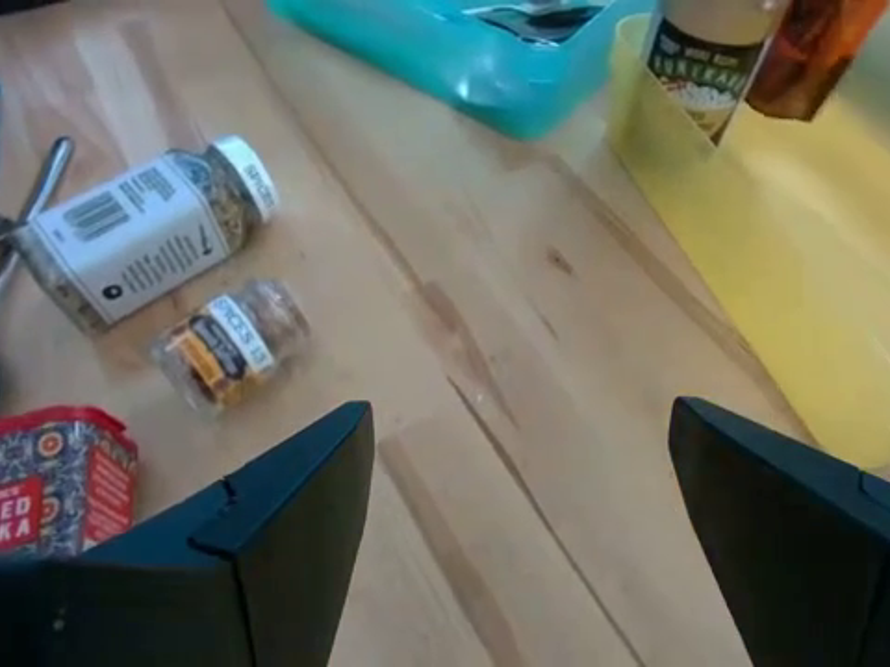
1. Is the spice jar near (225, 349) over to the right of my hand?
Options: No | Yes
No
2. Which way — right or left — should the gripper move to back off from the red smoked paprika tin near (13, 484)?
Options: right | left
right
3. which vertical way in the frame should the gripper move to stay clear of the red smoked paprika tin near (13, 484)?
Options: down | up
up
